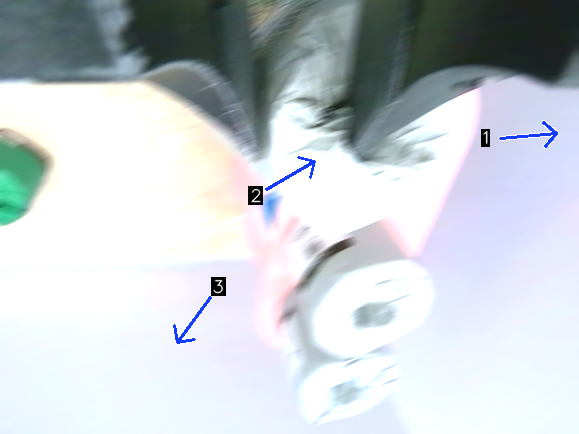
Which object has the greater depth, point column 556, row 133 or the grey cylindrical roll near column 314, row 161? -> point column 556, row 133
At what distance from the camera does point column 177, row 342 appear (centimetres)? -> 65 centimeters
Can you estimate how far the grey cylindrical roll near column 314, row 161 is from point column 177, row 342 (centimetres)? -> 62 centimeters
